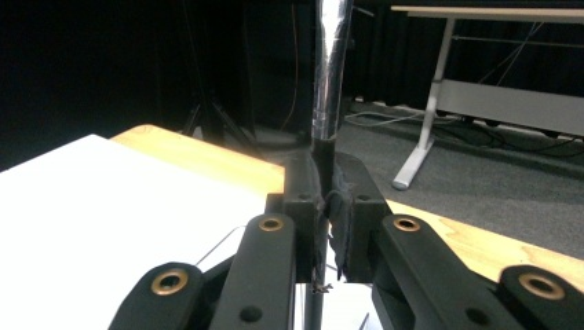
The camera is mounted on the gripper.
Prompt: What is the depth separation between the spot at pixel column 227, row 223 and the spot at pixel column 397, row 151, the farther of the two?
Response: ~1.33 m

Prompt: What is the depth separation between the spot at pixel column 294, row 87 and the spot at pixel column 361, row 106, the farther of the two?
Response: ~0.70 m

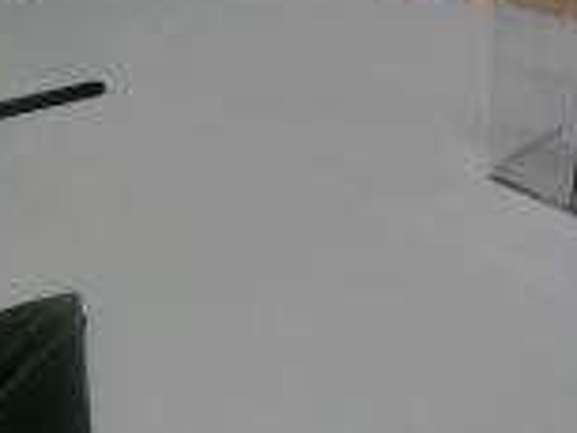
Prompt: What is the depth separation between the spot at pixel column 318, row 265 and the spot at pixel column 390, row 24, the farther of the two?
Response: ~0.20 m

